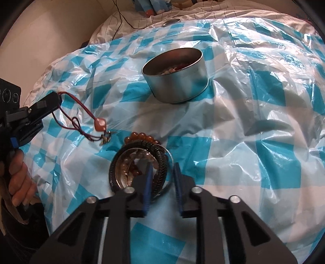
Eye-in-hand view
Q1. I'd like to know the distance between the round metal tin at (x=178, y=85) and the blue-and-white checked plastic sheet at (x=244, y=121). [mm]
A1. About 93 millimetres.

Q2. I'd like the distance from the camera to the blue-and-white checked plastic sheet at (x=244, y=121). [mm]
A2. About 124 millimetres.

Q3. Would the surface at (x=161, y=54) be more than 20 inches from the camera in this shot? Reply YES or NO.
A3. NO.

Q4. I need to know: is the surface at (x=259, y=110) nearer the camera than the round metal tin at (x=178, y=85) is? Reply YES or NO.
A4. YES.

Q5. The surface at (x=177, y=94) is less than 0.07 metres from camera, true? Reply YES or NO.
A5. NO.

